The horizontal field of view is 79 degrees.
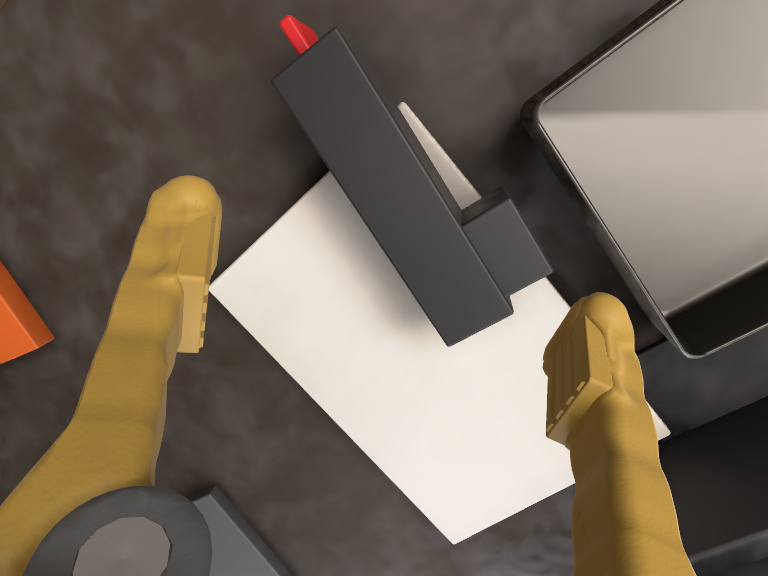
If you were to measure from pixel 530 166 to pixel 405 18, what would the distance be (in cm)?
12.0

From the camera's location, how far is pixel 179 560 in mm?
51

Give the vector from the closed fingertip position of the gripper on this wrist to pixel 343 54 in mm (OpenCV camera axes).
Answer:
(-24, -115, 98)

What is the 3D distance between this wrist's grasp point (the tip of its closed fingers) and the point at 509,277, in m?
0.142

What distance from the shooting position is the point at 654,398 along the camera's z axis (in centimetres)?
33.9

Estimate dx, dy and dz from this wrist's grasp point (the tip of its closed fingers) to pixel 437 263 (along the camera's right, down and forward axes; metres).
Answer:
(0.027, -0.011, 0.126)

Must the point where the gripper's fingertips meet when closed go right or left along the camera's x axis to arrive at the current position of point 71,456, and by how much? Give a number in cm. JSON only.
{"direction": "left", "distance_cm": 4.4}

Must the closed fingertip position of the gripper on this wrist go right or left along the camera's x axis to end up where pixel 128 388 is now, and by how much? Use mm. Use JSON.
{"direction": "left", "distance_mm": 42}

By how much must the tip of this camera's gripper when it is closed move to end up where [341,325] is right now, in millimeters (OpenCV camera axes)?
(-36, 31, 211)

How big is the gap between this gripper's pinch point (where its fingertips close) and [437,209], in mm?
126

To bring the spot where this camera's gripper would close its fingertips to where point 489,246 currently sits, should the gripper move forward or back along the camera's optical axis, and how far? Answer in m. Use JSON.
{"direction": "forward", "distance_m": 0.121}

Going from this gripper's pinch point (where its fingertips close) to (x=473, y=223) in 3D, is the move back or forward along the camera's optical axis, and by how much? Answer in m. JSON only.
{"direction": "forward", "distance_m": 0.118}

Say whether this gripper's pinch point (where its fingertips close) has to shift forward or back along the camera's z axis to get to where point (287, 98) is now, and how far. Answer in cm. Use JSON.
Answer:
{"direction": "forward", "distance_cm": 11.0}

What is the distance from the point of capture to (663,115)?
27.7 centimetres

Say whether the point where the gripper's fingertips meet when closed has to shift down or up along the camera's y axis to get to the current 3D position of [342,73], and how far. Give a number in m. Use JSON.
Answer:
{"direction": "up", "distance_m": 0.107}

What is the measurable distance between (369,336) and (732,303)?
0.780ft

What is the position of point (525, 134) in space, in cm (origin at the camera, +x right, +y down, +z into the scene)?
(9.0, -9.8, 29.5)

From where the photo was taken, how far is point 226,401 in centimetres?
40.3

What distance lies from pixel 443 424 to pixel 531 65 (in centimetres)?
25.8

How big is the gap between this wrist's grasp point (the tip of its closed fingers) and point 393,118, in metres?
0.135
